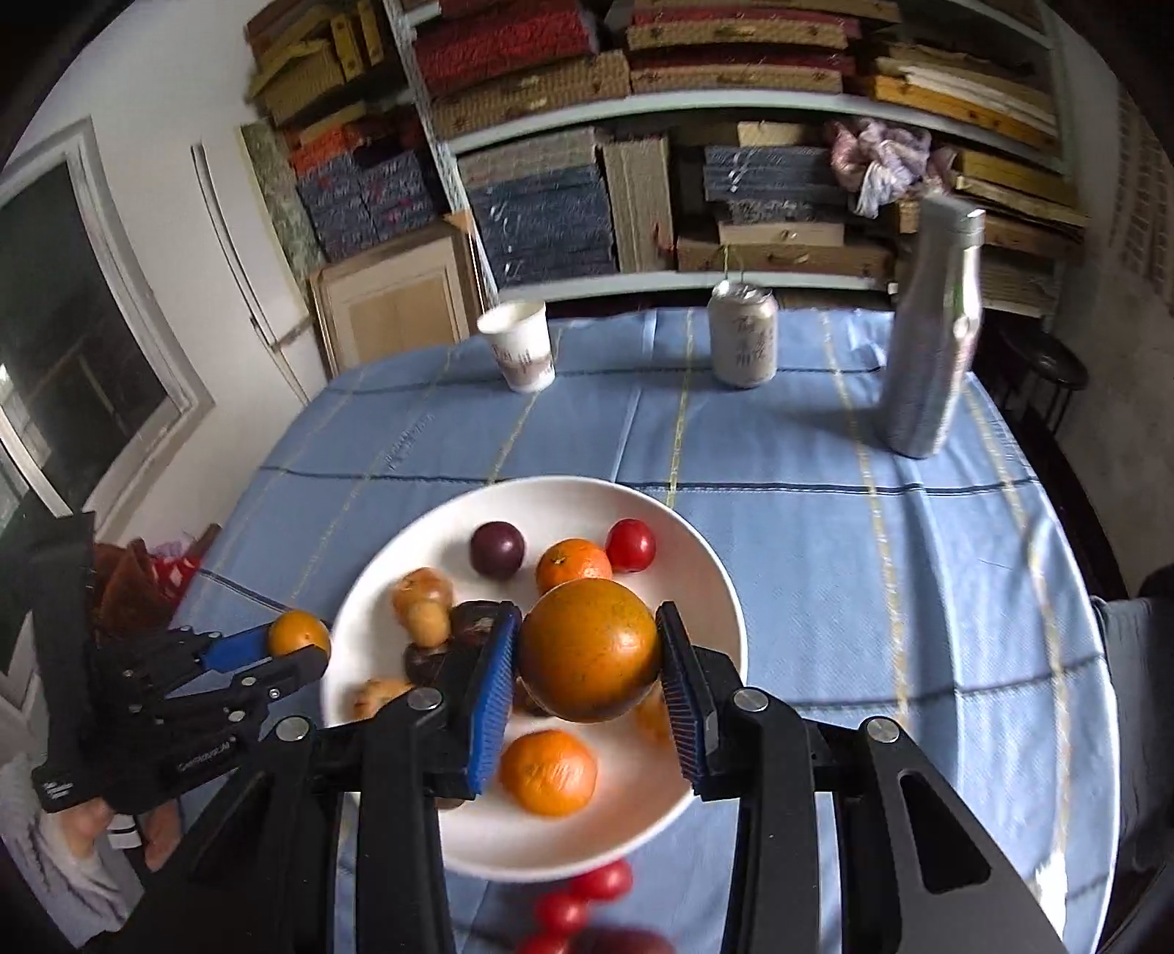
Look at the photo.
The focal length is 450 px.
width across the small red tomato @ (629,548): 30 millimeters.
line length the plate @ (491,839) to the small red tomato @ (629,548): 185 millimeters.
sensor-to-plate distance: 179 millimeters.
